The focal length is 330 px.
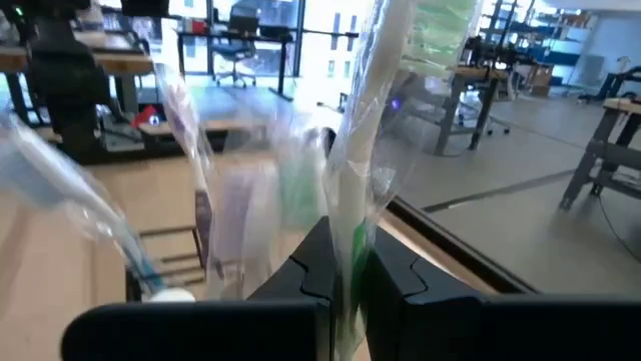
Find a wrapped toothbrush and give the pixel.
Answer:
(376, 130)

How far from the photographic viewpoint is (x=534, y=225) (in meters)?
2.124

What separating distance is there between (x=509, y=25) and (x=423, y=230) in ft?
14.129

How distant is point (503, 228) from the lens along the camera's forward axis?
204.9cm

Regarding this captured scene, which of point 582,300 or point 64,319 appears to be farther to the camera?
point 64,319

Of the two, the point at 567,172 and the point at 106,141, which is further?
the point at 567,172

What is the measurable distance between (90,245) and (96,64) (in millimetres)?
255

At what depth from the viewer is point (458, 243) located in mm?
387

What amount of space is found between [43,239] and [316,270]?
1.237 ft

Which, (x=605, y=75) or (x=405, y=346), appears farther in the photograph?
(x=605, y=75)

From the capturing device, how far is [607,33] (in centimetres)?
397.1

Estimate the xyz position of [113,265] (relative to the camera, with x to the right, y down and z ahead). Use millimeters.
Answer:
(-192, 82, 304)

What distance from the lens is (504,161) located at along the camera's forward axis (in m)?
3.138

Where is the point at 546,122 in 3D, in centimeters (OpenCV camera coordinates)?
(291.1, -69.6, 414.4)

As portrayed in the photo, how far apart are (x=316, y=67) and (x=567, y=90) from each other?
343.7 cm

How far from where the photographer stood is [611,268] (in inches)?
71.34

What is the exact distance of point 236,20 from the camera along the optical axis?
3.986 meters

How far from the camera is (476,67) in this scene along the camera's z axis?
294.8cm
